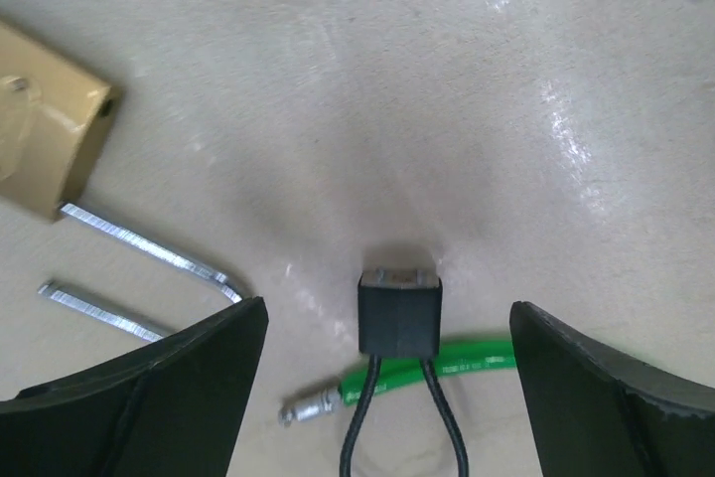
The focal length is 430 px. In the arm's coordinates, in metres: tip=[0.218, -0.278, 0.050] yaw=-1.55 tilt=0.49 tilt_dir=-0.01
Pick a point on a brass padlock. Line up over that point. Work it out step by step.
Brass padlock: at (51, 104)
Spot straight below the gripper: (387, 288)
Offset right in the image ≈ -0.107 m
Offset up in the image ≈ 0.067 m
Image right, in the arm's axes = (cos(yaw), sin(yaw)) = (cos(-1.55), sin(-1.55)) = (0.021, -1.000)
Image up, in the arm's axes = (-sin(yaw), cos(yaw)) = (1.000, 0.021)
Move = offset right × image right + offset up × image up = -0.107 × (0.021, -1.000) + 0.067 × (1.000, 0.021) = (0.065, 0.108) m
Goal = tip + move = (0.218, -0.278) + (0.065, 0.108) = (0.283, -0.170) m
Length of the move = √(0.065² + 0.108²) = 0.126 m
Lined up before the move (within 0.02 m)? 0.126 ≥ 0.02, so no
